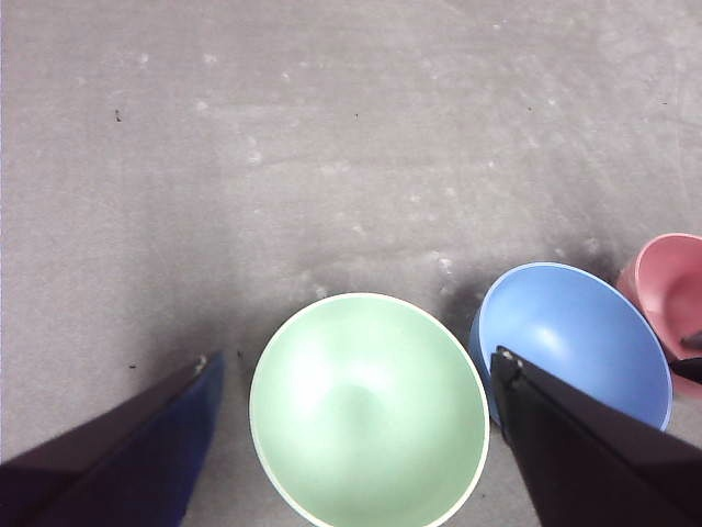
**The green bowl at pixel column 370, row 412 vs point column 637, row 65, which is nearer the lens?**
That would be the green bowl at pixel column 370, row 412.

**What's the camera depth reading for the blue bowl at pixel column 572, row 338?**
Estimated at 42.2 centimeters.

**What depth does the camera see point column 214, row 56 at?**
Looks like 54.9 centimeters.

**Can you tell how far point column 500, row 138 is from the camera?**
Roughly 57.9 centimeters.

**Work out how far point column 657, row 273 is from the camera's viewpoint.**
Somewhere near 46.6 centimeters.

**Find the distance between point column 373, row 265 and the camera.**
That's 44.8 centimeters.

